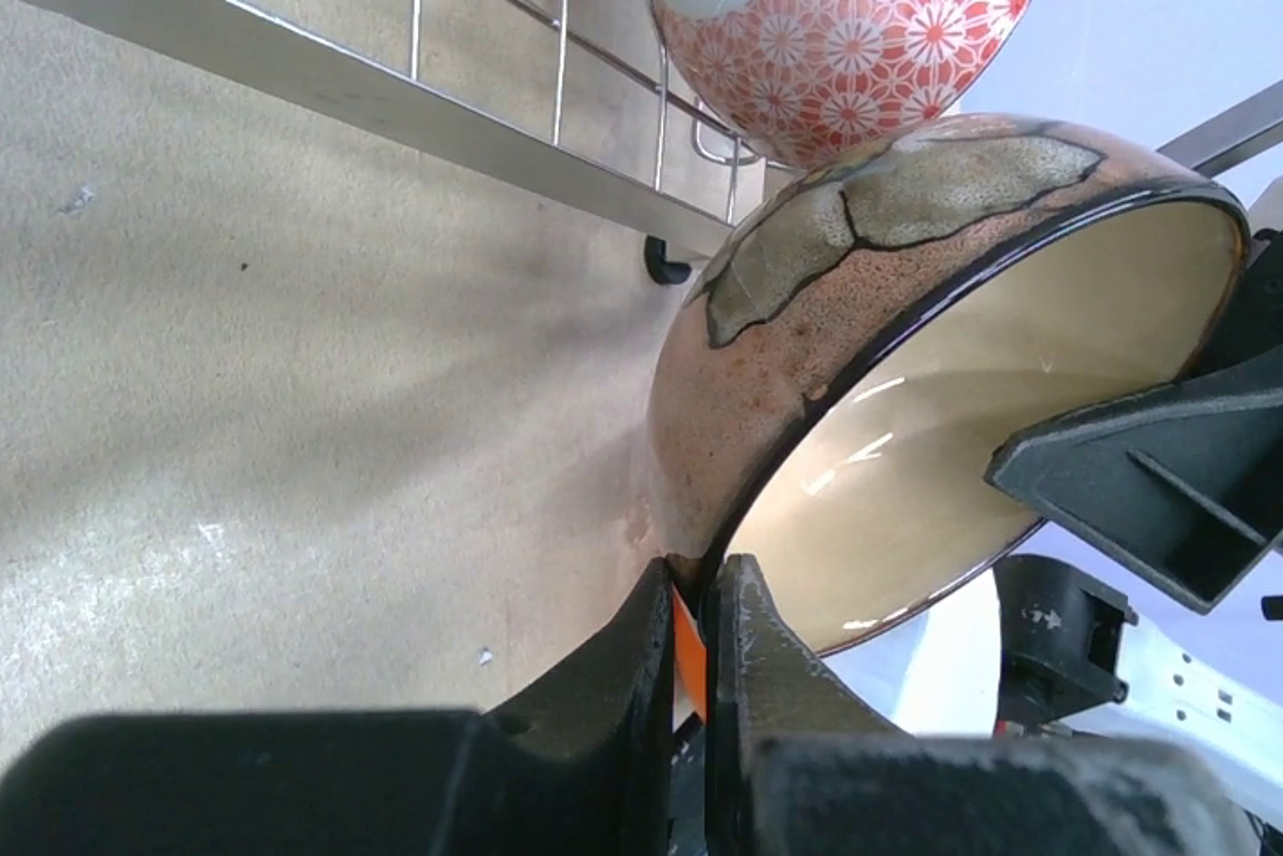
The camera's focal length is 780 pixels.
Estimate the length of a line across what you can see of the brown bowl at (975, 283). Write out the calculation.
Physical span ≈ 9.9 cm
Edges: (690, 588), (1111, 137)
Span in pixels = √((1111 - 690)² + (588 - 137)²) = 617 px
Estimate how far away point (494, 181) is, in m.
0.221
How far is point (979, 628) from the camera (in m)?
0.293
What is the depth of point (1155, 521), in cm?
18.6
